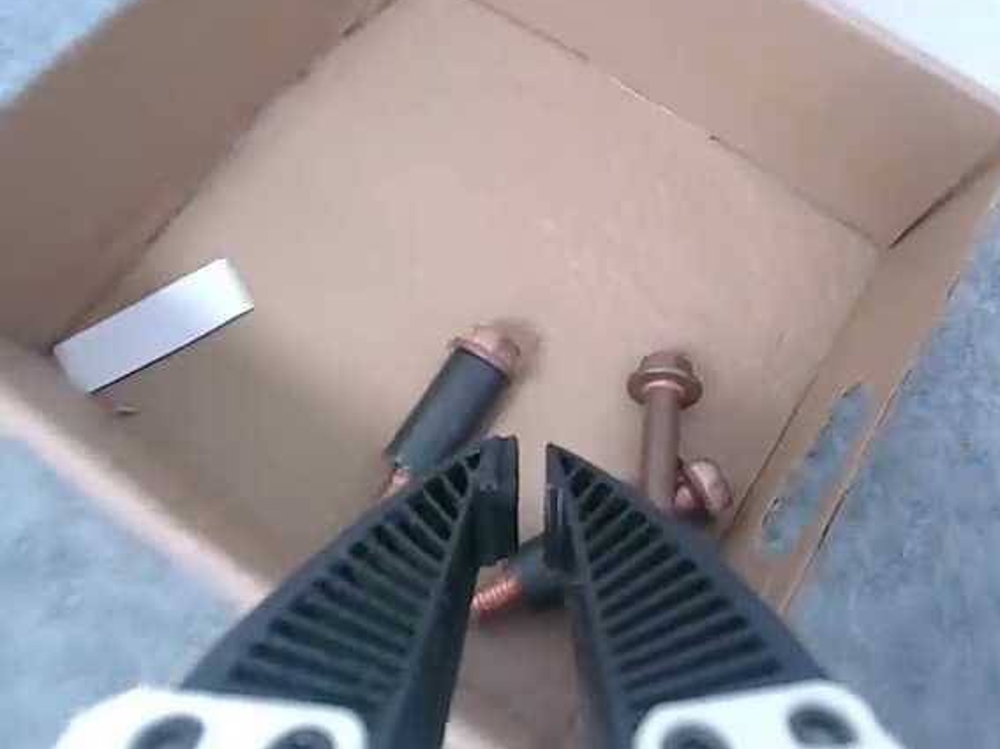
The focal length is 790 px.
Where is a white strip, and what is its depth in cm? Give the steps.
Position in the image: (154, 325)
Edge pixels: (138, 299), (169, 357)
Span in pixels = √((169 - 138)² + (357 - 299)²) = 66 px
Actual span ≈ 1.9 cm
Distance from the camera = focal length × actual span / span in pixels = 790 × 1.9 / 66 = 22.7 cm
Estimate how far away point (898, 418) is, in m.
0.24
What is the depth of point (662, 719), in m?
0.07
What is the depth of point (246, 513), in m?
0.21
